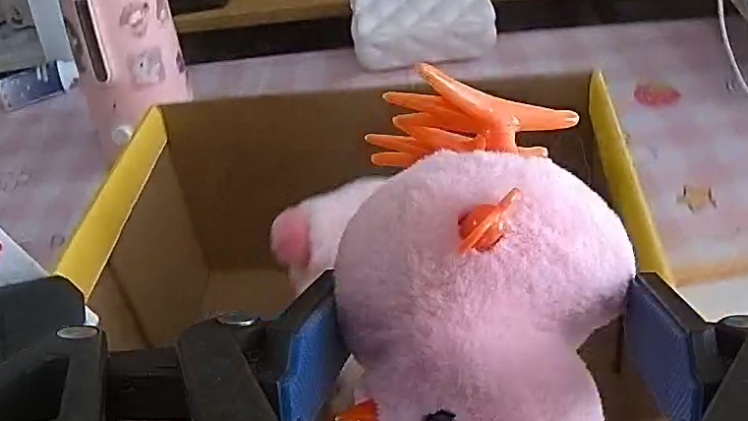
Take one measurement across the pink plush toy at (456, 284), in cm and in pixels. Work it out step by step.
Actual size ≈ 4.9 cm
Opposite edges: (336, 262), (617, 314)
Apparent size = √((617 − 336)² + (314 − 262)²) = 286 px
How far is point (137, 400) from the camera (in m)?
0.082
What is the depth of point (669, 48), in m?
0.648
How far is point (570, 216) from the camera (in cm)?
12.1
